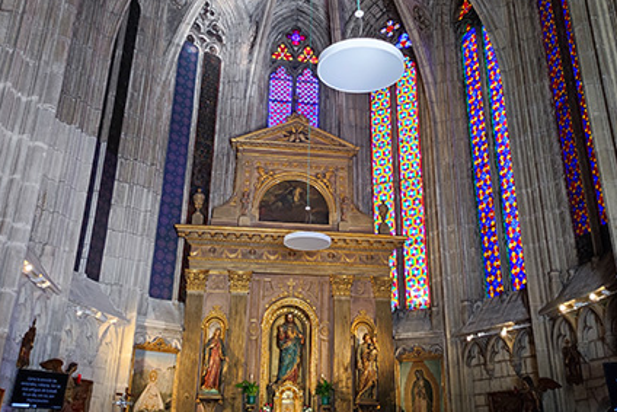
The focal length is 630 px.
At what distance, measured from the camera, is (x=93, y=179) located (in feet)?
47.0

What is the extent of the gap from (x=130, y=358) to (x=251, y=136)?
267 inches

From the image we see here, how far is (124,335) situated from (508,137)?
10.0m

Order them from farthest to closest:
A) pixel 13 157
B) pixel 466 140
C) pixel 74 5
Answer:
pixel 466 140, pixel 74 5, pixel 13 157

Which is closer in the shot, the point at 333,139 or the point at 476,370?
the point at 476,370

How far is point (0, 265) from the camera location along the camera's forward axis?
8515 millimetres

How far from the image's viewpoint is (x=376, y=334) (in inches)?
635

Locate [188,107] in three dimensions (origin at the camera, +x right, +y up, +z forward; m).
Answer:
(-3.54, 2.93, 18.47)

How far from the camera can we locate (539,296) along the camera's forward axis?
13.1m

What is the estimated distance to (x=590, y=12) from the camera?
10.8 metres

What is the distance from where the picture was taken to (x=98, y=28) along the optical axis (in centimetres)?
1376

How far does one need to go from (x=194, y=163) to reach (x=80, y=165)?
5.53 meters

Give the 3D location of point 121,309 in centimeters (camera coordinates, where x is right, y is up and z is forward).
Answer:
(-429, -236, 1457)

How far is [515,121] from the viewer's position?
1433 centimetres

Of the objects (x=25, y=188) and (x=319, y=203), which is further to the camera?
(x=319, y=203)

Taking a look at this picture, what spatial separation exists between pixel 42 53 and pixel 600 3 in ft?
30.5

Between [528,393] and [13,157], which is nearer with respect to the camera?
[13,157]

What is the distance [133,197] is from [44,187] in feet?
14.3

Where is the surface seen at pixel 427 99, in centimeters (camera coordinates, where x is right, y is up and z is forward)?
(337, 302, 1775)

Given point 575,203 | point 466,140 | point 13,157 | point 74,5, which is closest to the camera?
point 13,157

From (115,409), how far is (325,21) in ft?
44.7

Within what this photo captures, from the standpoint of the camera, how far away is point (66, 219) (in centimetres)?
1211

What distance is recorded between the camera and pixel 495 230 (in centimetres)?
1546
